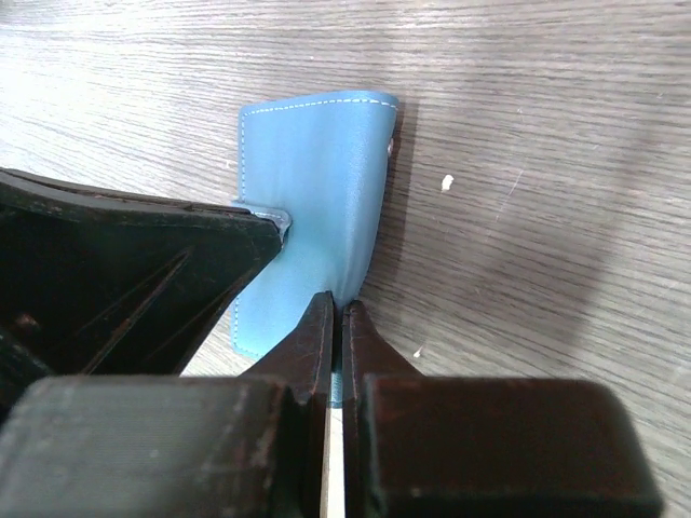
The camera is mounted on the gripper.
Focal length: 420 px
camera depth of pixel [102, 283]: 108 millimetres.
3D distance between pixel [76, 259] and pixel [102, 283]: 9 millimetres.
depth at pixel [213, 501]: 33 millimetres.
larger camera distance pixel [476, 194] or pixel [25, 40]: Pixel [25, 40].
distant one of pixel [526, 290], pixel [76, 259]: Pixel [526, 290].
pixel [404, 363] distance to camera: 90 millimetres.
